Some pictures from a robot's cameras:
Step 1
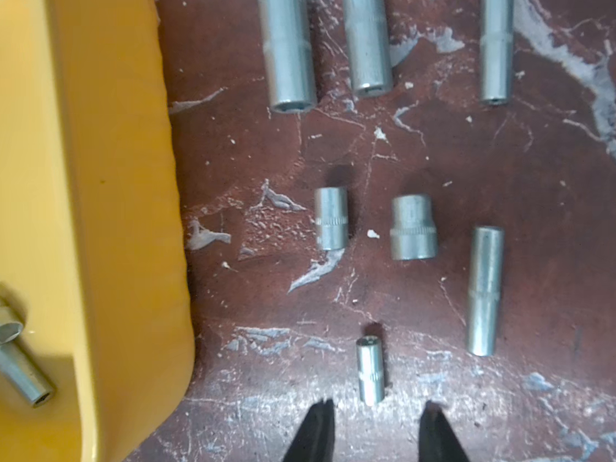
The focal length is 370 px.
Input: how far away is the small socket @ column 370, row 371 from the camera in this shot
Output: Measured from the camera, the small socket @ column 370, row 371 is 15.8 centimeters away.
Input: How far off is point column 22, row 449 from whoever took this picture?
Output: The z-distance from the camera to point column 22, row 449 is 21.9 centimeters.
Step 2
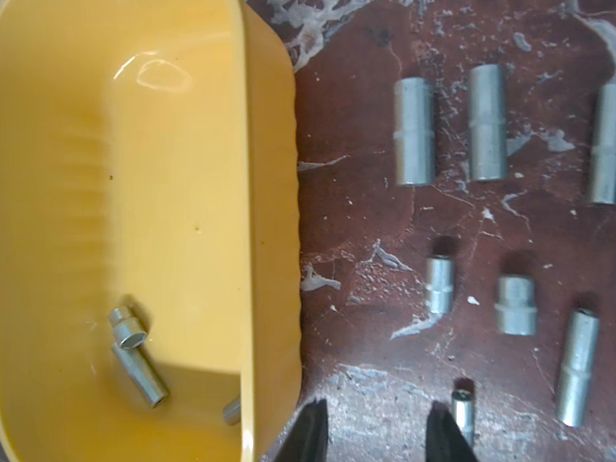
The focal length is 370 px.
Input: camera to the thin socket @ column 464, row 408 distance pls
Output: From the viewpoint of this photo, the thin socket @ column 464, row 408 is 17.1 centimeters away.
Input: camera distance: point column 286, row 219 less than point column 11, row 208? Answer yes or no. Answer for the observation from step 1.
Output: Yes.
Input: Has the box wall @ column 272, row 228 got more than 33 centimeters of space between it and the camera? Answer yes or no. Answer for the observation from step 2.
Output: No.
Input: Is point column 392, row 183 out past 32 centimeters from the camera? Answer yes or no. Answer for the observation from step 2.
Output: No.
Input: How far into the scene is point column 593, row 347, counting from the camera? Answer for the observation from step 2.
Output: Point column 593, row 347 appears at a camera distance of 14.3 centimeters.
